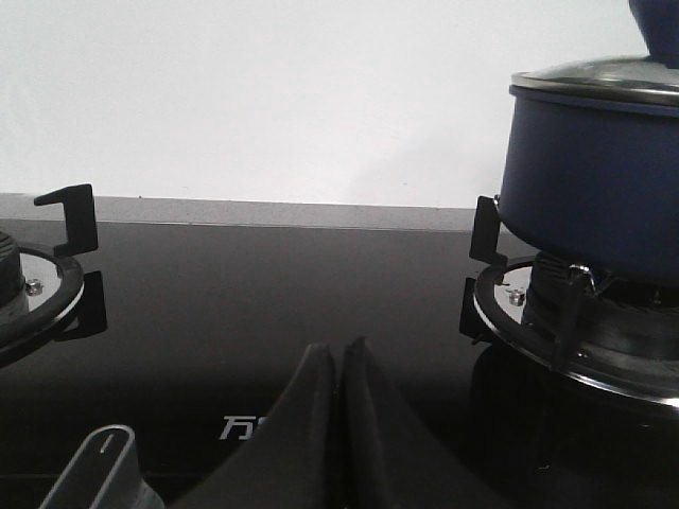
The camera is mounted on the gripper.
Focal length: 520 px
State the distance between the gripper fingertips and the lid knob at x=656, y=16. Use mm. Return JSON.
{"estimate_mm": 269}
